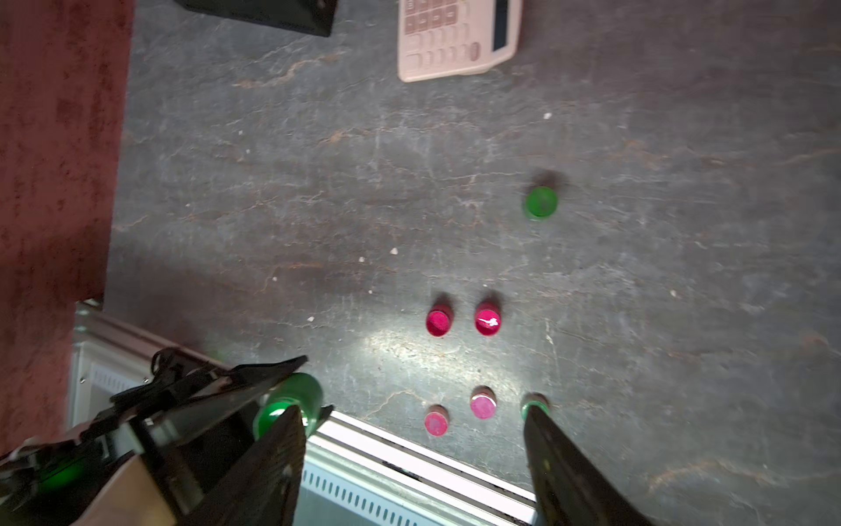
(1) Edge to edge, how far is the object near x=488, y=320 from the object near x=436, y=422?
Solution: 121 mm.
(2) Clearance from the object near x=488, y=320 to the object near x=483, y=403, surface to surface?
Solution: 77 mm.
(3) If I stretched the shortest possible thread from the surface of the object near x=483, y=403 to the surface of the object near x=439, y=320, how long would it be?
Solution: 84 mm.
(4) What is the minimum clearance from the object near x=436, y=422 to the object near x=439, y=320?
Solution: 103 mm.
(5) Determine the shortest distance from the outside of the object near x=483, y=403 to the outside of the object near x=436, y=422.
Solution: 36 mm.
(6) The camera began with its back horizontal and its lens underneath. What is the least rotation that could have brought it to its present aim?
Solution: 13°.
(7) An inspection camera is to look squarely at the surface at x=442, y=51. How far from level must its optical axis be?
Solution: 79°.
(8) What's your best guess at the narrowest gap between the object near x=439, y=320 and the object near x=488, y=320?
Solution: 31 mm.
